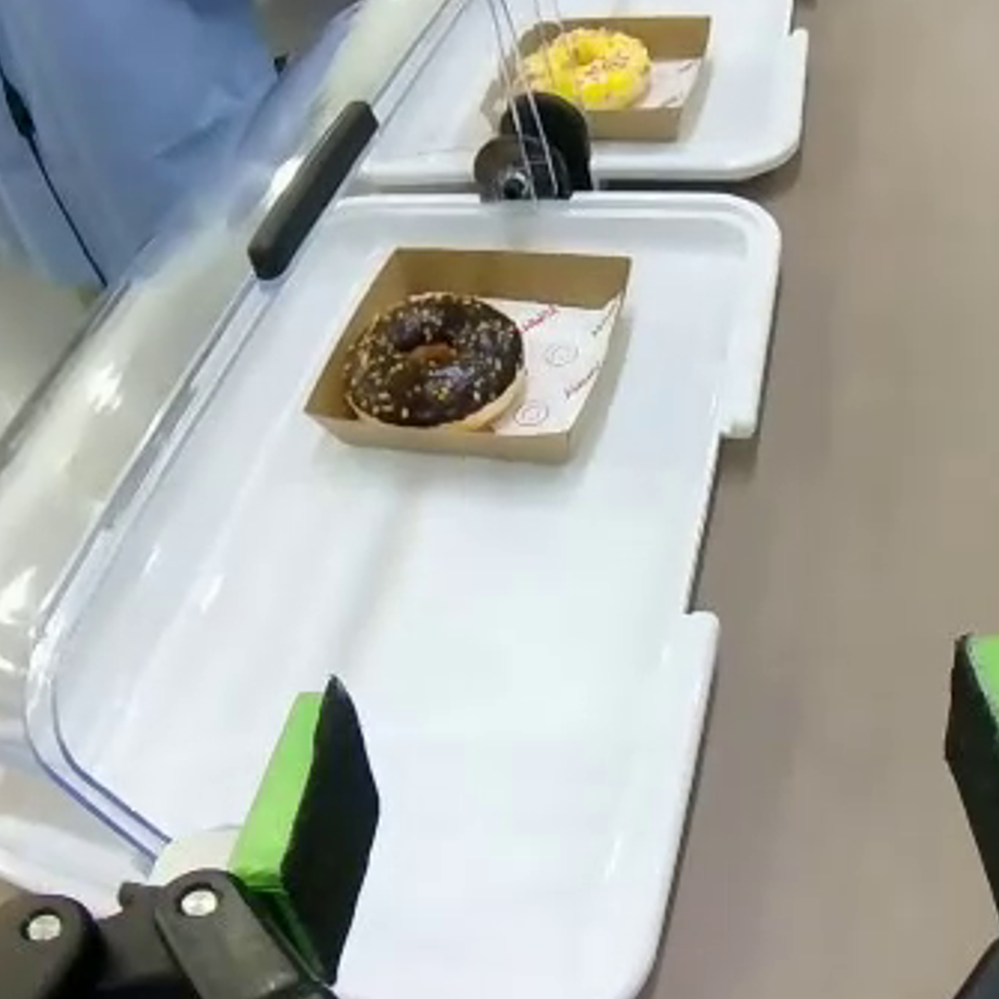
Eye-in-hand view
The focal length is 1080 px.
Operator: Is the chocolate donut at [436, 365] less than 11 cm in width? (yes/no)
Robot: yes
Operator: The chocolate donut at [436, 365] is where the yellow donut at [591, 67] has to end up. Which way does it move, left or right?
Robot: left
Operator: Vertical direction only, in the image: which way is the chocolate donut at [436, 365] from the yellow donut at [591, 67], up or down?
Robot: down
